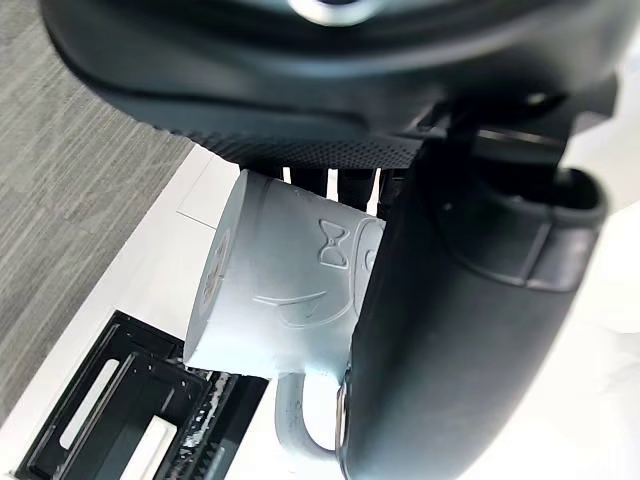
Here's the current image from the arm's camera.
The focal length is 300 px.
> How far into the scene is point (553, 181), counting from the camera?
43 mm
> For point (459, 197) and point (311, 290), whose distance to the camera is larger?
point (311, 290)
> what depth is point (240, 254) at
85 mm
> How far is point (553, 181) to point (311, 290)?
65 mm
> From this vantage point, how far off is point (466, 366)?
48 mm
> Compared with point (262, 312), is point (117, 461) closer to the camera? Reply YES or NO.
NO
